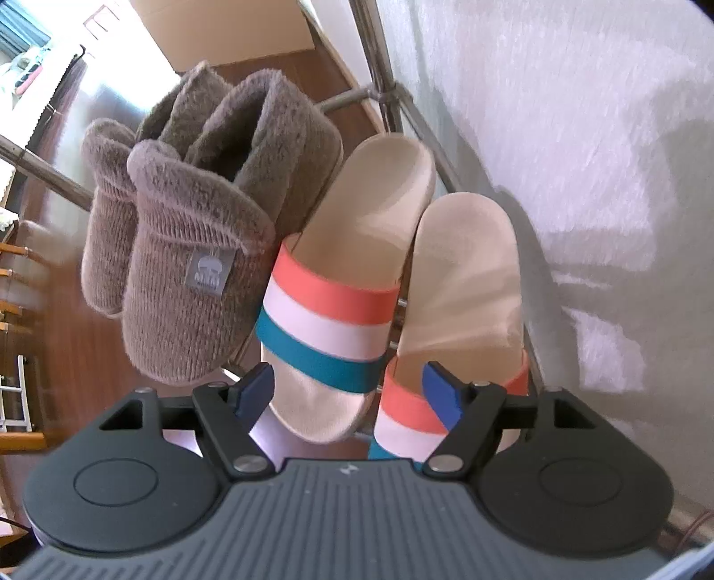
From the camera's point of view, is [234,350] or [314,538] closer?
[314,538]

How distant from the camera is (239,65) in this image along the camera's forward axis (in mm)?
1051

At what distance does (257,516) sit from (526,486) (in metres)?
0.047

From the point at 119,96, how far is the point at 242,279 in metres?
1.997

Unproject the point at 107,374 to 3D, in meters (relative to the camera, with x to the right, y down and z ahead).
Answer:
(-0.791, 0.291, 0.867)

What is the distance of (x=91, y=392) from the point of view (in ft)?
2.867

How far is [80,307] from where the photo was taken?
981 millimetres

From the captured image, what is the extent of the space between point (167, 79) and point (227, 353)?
1.626 meters

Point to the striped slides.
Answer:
[332,321]

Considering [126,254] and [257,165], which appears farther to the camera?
[126,254]

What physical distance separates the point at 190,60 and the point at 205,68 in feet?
4.325

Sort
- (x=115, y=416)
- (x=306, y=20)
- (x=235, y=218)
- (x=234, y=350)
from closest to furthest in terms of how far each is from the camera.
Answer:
(x=115, y=416), (x=235, y=218), (x=234, y=350), (x=306, y=20)

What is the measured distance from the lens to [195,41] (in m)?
0.980

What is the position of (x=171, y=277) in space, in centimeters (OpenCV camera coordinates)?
(-11.8, -0.7, 20.3)

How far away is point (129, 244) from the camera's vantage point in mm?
243

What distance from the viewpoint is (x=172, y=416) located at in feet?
0.245

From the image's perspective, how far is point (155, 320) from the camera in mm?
219

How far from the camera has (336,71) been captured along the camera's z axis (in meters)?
0.900
